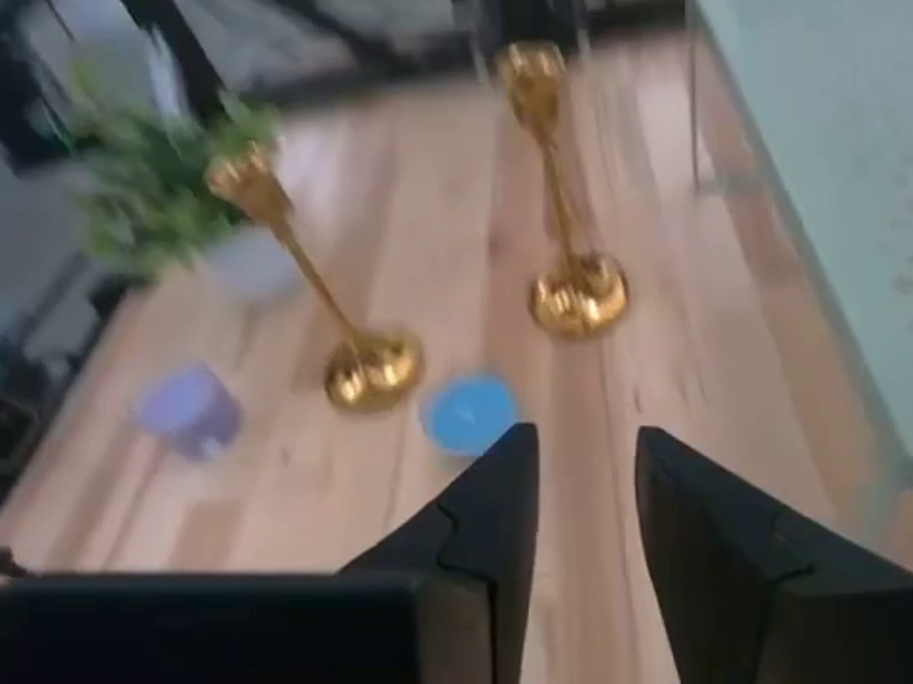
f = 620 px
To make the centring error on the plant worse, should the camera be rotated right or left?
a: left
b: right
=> b
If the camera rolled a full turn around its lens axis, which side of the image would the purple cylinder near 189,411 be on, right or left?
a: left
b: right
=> a
